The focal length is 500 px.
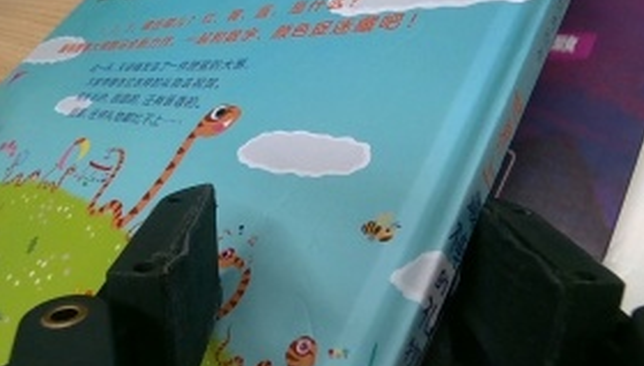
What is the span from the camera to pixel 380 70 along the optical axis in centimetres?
11.2

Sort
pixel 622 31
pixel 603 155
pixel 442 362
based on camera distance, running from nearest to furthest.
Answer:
pixel 442 362 < pixel 603 155 < pixel 622 31

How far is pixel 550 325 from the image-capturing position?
6.9cm

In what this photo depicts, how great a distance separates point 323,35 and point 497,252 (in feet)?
0.27

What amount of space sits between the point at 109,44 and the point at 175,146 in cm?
10.9

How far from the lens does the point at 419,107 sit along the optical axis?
9.9 centimetres

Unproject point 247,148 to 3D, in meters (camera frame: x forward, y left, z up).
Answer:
(0.117, 0.018, 0.008)

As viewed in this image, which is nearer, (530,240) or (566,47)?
(530,240)

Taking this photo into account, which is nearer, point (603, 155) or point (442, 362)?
point (442, 362)

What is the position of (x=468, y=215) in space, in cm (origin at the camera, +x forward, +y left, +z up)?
(8.6, -2.5, -0.6)

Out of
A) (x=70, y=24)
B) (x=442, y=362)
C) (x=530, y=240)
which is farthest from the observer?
(x=70, y=24)

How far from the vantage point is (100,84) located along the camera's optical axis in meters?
0.19

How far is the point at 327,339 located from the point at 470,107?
4.9cm

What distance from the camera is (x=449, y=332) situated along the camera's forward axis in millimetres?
103

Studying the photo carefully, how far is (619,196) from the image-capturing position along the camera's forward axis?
4.96 inches

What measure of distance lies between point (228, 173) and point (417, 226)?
0.161ft

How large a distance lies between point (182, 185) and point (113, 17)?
0.506 ft

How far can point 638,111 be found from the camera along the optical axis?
0.456 ft

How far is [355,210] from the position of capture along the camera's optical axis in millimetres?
89

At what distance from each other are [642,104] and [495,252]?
87mm

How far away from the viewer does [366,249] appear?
0.272 feet

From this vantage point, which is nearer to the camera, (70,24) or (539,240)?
(539,240)

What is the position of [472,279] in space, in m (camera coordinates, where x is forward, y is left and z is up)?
(0.091, -0.027, -0.018)
